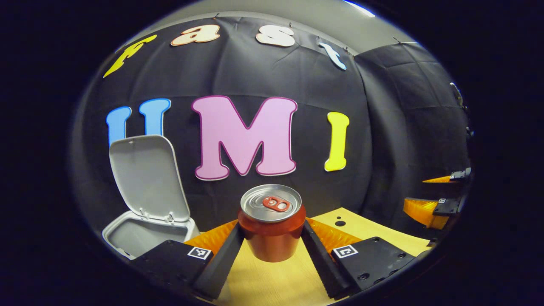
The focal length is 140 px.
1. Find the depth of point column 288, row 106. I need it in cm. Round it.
~44 cm
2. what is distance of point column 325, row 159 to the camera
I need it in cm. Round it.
~54 cm
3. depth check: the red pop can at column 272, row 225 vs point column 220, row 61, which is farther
point column 220, row 61
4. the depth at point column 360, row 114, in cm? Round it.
~56 cm
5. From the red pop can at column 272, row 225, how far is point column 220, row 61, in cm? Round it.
~53 cm
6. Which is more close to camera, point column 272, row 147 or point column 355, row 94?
point column 272, row 147
